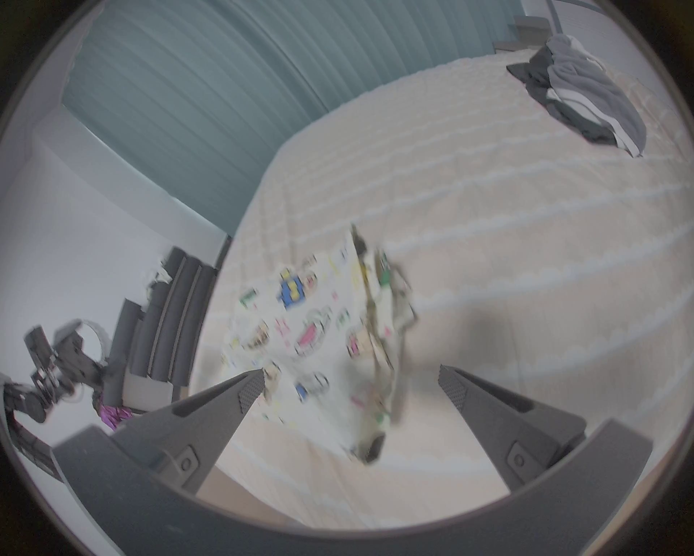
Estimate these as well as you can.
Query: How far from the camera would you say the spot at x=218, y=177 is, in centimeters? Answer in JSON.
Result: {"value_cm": 137.9}
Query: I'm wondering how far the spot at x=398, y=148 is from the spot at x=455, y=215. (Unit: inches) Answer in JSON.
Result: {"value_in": 9.1}
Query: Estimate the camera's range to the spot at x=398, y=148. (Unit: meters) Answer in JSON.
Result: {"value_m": 0.335}
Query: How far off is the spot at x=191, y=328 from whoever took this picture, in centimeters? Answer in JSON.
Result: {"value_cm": 138.8}
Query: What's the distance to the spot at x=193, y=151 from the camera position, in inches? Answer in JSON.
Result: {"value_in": 43.6}
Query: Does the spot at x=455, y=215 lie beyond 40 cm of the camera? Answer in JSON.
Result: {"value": false}
